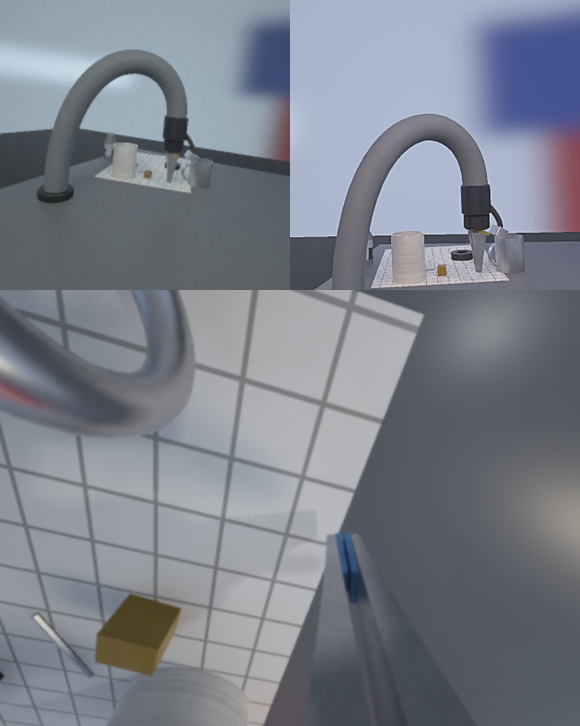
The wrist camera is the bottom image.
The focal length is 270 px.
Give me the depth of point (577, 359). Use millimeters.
Point (577, 359) sits about 78 mm away.

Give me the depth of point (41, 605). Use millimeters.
Point (41, 605) sits about 153 mm away.

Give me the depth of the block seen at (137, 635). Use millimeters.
The block seen at (137, 635) sits about 127 mm away.

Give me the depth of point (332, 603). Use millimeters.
Point (332, 603) sits about 59 mm away.

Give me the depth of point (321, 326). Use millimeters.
Point (321, 326) sits about 81 mm away.

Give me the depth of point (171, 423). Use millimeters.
Point (171, 423) sits about 100 mm away.

